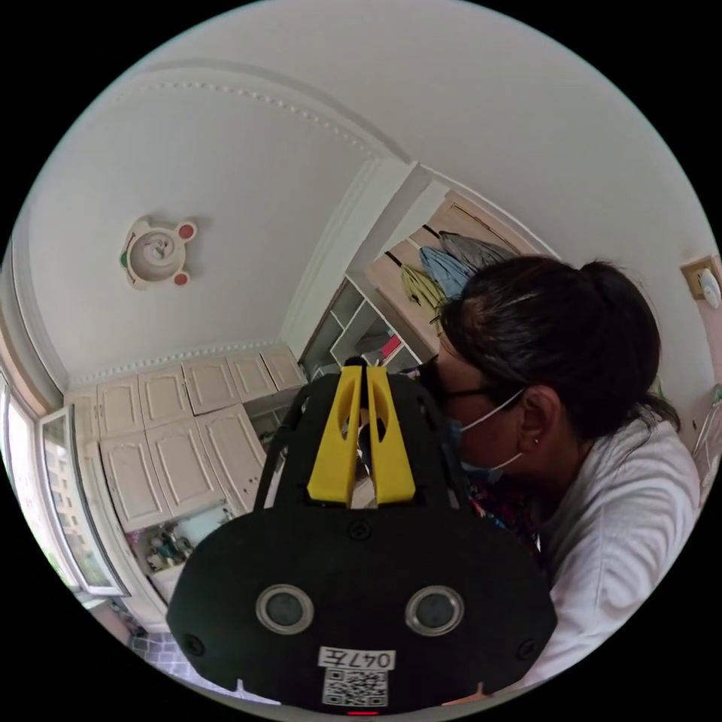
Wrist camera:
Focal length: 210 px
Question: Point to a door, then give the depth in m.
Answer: (x=392, y=284), 2.3 m

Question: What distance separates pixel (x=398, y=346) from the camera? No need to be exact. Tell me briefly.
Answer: Pixel (x=398, y=346) sits about 2.9 m away.

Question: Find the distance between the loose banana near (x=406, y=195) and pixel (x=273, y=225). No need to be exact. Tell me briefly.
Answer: I don't see a loose banana.

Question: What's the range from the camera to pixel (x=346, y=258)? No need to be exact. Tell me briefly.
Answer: Roughly 2.7 m from the viewpoint.

